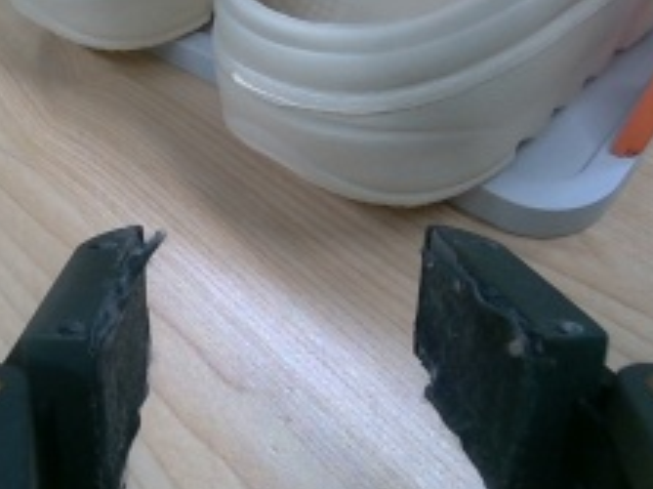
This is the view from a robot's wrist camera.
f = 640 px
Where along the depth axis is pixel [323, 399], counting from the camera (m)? 0.162m
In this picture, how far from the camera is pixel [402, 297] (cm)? 17.8cm
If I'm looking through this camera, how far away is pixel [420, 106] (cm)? 14.6cm
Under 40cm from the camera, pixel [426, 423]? yes
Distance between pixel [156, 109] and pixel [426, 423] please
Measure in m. 0.141m
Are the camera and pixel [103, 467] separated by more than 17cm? no
